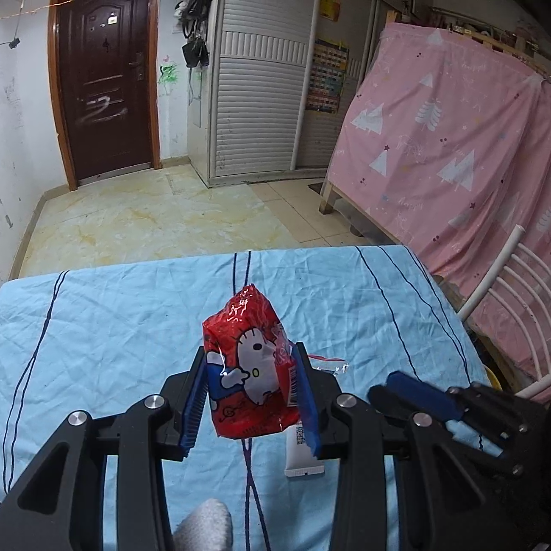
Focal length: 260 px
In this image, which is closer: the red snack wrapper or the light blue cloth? Looks like the red snack wrapper.
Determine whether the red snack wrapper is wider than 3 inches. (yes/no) No.
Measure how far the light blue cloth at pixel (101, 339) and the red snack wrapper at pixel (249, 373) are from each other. approx 6.7 inches
